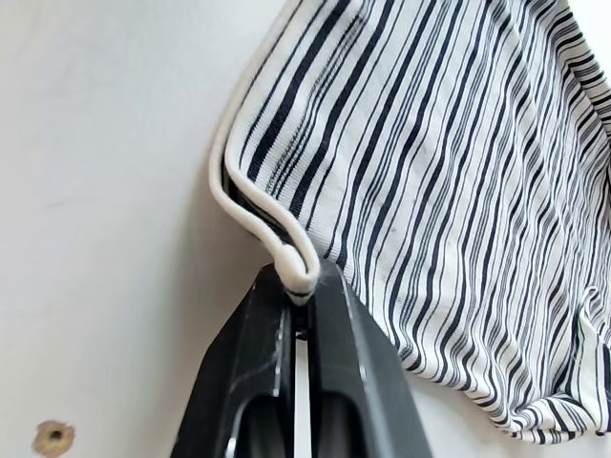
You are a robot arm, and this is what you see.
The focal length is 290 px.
I want to know how far the spot at (55, 63) is from the camera. Answer in inches. Answer in JSON. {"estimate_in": 2.7}
Please verify whether the lens is less than 2 inches from the spot at (279, 153). Answer in JSON. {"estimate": false}
the spot at (275, 194) further than 9 inches from cam
Answer in JSON. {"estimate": false}
The spot at (427, 300): more than 2 inches from the lens or not? Answer in JSON. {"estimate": true}
depth of the spot at (296, 263)
Answer in inches. Answer in JSON. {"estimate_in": 2.7}
How far from the camera would you say the spot at (76, 271) is, in inches? Answer in JSON. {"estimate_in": 2.9}
